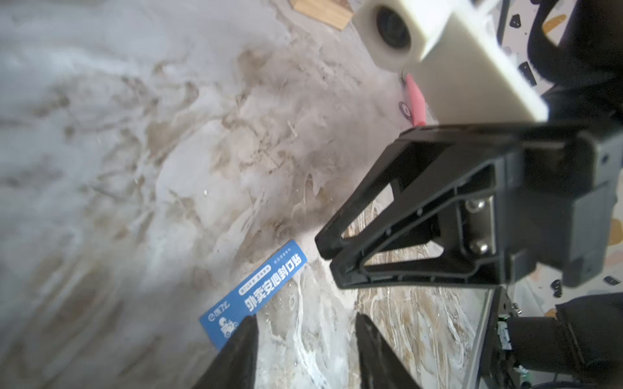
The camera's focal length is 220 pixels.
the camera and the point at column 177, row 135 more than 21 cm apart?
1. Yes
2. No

2. No

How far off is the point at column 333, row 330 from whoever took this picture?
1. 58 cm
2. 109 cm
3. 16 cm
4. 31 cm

3. 16 cm

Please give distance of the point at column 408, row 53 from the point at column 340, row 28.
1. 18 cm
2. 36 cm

2. 36 cm

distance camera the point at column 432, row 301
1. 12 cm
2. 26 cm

2. 26 cm

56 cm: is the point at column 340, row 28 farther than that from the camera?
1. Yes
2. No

2. No

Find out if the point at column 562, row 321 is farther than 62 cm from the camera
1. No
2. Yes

1. No

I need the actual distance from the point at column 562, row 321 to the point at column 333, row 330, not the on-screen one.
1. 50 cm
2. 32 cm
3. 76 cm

2. 32 cm

